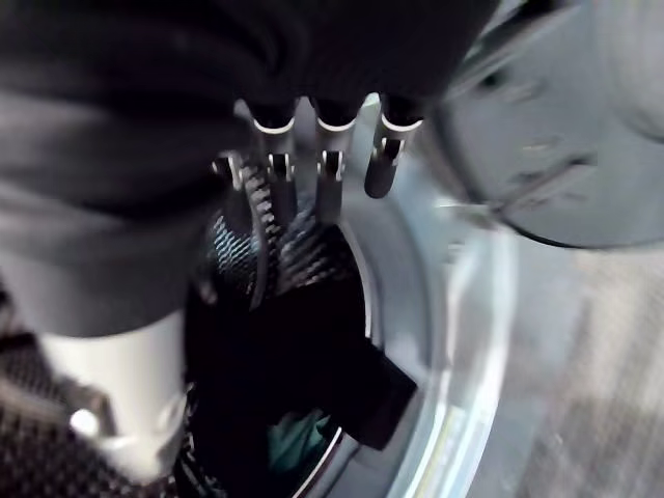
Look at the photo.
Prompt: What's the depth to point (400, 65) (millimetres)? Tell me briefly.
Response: Close to 65 mm.

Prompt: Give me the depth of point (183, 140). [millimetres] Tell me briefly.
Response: Point (183, 140) sits about 59 mm away.

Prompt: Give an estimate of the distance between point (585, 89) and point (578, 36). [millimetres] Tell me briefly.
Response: They're about 24 mm apart.

